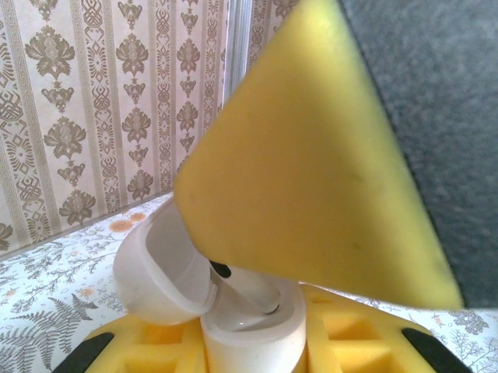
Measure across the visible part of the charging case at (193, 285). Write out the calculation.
Actual span ≈ 3.8 cm
Endpoints: (125, 239), (299, 357)
Apparent span = √((299 − 125)² + (357 − 239)²) = 210 px
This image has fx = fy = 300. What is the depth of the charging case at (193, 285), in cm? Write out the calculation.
Depth = focal length × actual span ÷ apparent span = 300 × 3.8 ÷ 210 = 5.4 cm
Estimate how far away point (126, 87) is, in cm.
57.6
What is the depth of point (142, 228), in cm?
5.6
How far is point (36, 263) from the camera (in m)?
0.462
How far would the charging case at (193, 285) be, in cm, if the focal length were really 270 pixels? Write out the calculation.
Depth = focal length × actual span ÷ apparent span = 270 × 3.8 ÷ 210 = 4.9 cm
